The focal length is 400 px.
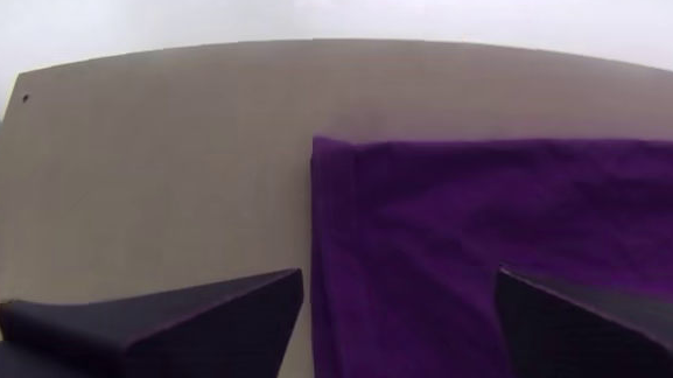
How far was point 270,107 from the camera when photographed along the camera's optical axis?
0.837 ft

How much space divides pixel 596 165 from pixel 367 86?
6.49 inches

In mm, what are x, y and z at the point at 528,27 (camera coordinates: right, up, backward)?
(163, 141, -300)

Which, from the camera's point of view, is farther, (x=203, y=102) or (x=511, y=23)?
(x=511, y=23)

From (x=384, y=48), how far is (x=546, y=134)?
0.131m

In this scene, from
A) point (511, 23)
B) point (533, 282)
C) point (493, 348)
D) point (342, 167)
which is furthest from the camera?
point (511, 23)

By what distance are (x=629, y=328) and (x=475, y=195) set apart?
185mm

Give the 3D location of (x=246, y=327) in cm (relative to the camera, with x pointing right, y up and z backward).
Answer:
(-1.9, -2.8, -7.8)

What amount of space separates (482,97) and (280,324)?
0.224m

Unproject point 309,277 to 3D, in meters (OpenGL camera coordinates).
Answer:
(-0.016, -0.049, -0.220)

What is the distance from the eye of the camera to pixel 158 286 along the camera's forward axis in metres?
0.216

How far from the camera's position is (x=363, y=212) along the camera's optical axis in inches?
9.18

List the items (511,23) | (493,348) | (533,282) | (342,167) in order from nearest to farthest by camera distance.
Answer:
(533,282)
(493,348)
(342,167)
(511,23)

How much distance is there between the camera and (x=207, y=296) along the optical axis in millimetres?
72

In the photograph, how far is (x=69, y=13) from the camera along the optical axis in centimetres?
31.9

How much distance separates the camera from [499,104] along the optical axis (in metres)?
0.260

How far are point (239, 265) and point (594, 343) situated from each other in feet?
0.637

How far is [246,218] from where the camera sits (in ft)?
0.757

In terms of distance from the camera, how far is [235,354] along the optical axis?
7.4 cm

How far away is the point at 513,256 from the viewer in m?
0.216

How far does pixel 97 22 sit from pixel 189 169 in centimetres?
22.5

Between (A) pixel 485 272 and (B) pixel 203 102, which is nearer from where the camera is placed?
(A) pixel 485 272

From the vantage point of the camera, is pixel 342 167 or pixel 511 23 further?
pixel 511 23
